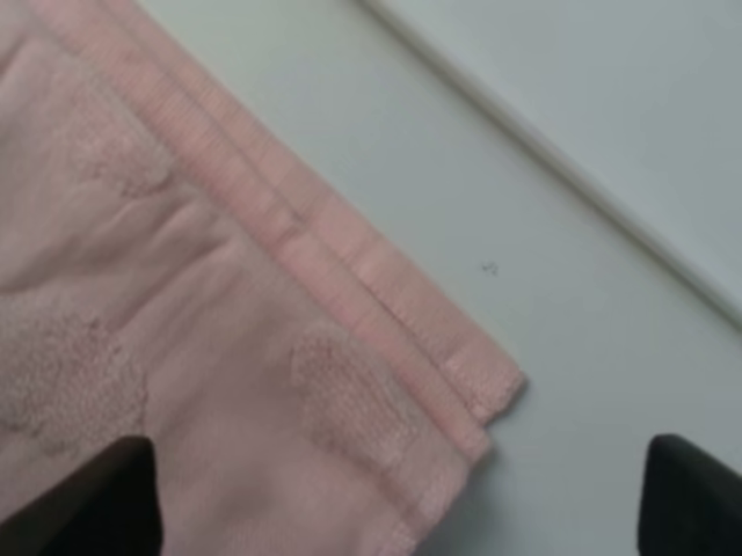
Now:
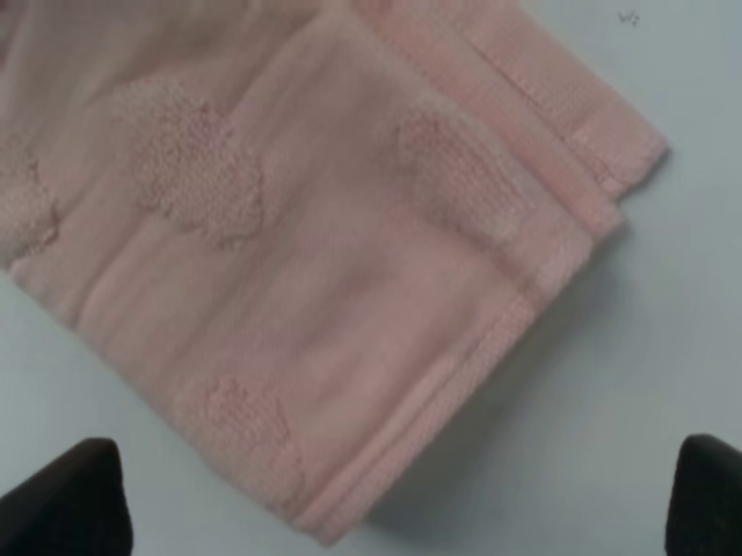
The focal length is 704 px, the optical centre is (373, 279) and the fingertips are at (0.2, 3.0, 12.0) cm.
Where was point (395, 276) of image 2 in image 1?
[278, 501]
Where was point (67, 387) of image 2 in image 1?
out of view
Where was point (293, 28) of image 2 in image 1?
[198, 254]
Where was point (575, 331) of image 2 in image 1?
out of view
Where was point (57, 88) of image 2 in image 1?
out of view
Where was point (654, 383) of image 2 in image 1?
out of view
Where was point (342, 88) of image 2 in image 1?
[241, 312]
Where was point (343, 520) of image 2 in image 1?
out of view
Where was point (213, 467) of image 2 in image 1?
out of view
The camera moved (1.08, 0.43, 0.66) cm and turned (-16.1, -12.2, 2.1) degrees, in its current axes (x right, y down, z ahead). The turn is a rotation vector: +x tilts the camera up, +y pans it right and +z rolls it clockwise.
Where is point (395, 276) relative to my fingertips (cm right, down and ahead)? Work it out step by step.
Match in image 1: (278, 501)
Lens distortion: small
With the camera's turn undone = (278, 501) rotated by (16.1, 12.2, -2.1) degrees = (435, 295)
Shift in x = 435 - 395 = 40 px
Pixels from centre = 435 - 373 = 62 px
Depth = (focal length × move right - pixels from centre × move ahead) / shift = (704 × 1.08 - 62 × 0.66) / 40 = (760.32 - 40.92) / 40 = 719.4 / 40 = 18.0 cm
Right of the camera = (x - centre x) × depth / focal length = (395 - 373) × 18.0 / 704 = 0.6 cm
Down from the camera = (y - centre y) × depth / focal length = (276 - 279) × 18.0 / 704 = -0.1 cm
From the fingertips = (right, down, depth) - fingertips = (0.6, -0.1, 18.0) - (0.2, 3.0, 12.0) = (0.4, -3.1, 6.0) cm
Would closing now pinch that exact spot? no
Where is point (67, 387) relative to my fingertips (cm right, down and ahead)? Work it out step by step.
Match in image 1: out of view, so can't triangulate
Depth ≈ 19.7 cm
Right of the camera ≈ -8.4 cm
Down from the camera ≈ 3.0 cm
From the fingertips = (right, down, depth) - fingertips = (-8.4, 3.0, 19.7) - (0.2, 3.0, 12.0) = (-8.6, 0.0, 7.7) cm
Would closing now pinch that exact spot? no
